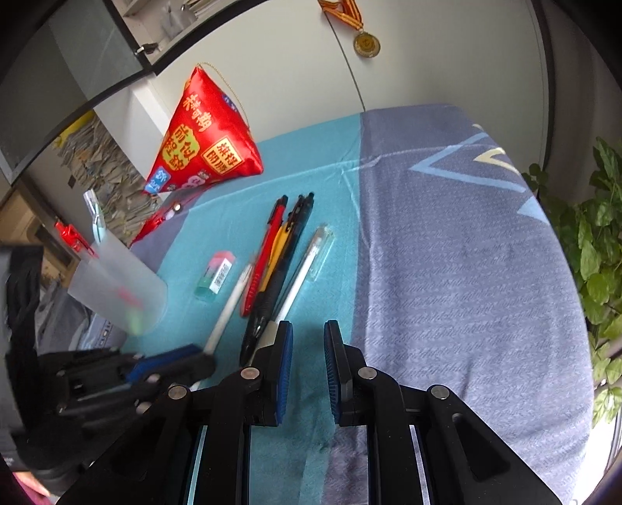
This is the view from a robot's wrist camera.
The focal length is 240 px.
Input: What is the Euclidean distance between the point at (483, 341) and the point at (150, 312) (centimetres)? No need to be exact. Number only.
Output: 26
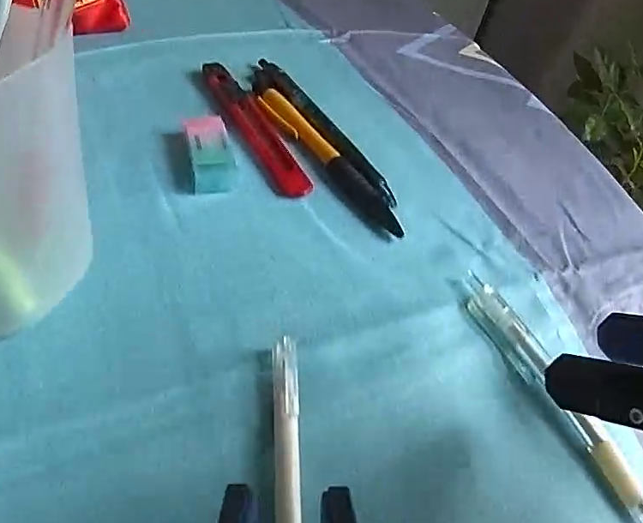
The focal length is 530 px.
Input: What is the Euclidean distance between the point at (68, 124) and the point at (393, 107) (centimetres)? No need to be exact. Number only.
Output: 21
